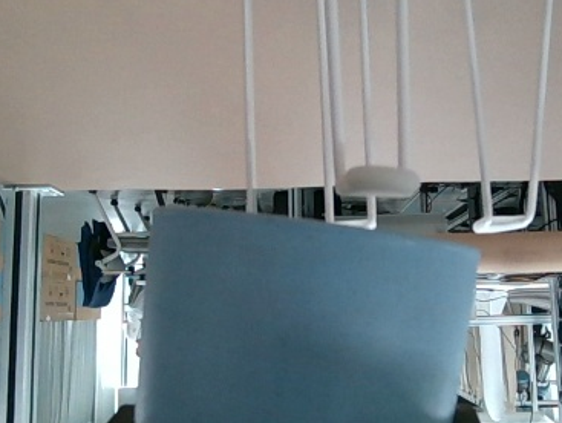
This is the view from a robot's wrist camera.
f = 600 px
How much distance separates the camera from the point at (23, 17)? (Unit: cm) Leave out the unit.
39.7
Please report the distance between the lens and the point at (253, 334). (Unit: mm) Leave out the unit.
107
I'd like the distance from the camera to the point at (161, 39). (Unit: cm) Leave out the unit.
42.3
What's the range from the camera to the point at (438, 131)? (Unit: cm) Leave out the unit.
62.7
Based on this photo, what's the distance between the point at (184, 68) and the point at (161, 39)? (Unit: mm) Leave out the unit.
51
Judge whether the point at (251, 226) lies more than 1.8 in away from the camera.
Yes.
